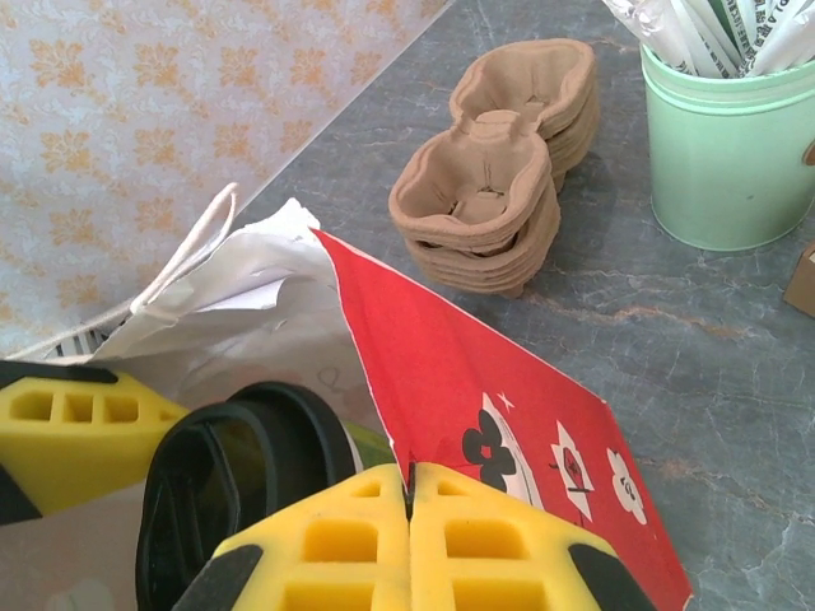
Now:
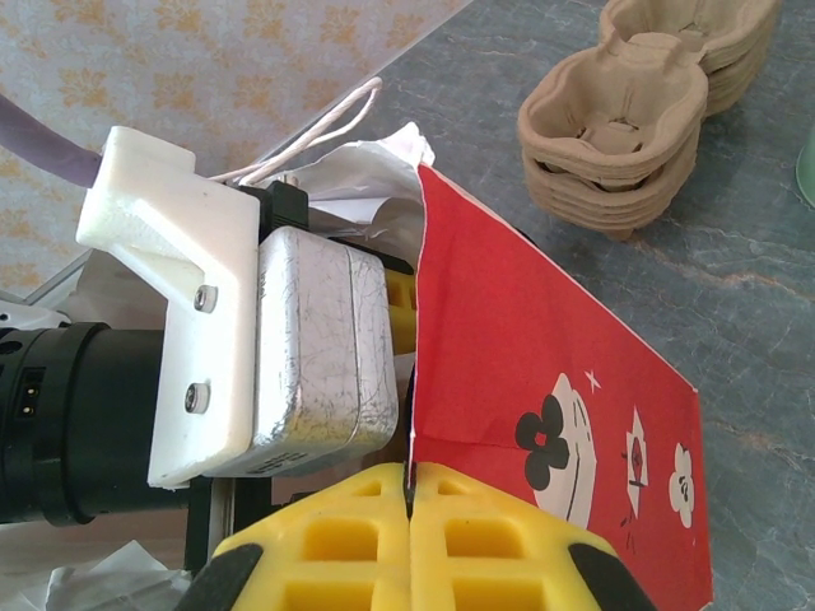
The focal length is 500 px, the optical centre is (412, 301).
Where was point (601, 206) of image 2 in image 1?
[481, 272]
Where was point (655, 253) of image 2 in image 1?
[549, 304]
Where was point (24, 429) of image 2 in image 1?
moved
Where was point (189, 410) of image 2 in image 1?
out of view
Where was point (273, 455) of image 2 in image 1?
moved
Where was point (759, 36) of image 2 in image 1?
[584, 101]
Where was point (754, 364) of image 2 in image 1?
[657, 393]
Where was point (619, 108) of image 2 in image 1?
[482, 179]
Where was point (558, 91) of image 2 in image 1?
[421, 173]
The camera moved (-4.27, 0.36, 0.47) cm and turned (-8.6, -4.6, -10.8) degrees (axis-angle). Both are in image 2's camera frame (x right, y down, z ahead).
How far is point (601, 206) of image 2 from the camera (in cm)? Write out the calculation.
Same point in image 1: (481, 272)
Lens distortion: small
Corrected for the turn = (481, 272) rotated by (8.6, 4.6, 10.8) degrees = (536, 213)
Disparity in x = 536 − 601 = -65 px
Pixels from centre = 536 − 412 = 124 px
Depth = (focal length × move right − pixels from centre × move ahead) ÷ disparity = (500 × (-4.27) − 124 × 0.47) ÷ (-65) = (-2135 − 58.28) ÷ (-65) = -2193.28 ÷ (-65) = 33.7 cm
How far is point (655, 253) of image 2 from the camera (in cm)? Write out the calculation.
Same point in image 1: (549, 304)
Lens distortion: small
Corrected for the turn = (549, 304) rotated by (8.6, 4.6, 10.8) degrees = (598, 258)
Disparity in x = 598 − 655 = -57 px
Pixels from centre = 598 − 412 = 186 px
Depth = (focal length × move right − pixels from centre × move ahead) ÷ disparity = (500 × (-4.27) − 186 × 0.47) ÷ (-57) = (-2135 − 87.42) ÷ (-57) = -2222.42 ÷ (-57) = 39.0 cm
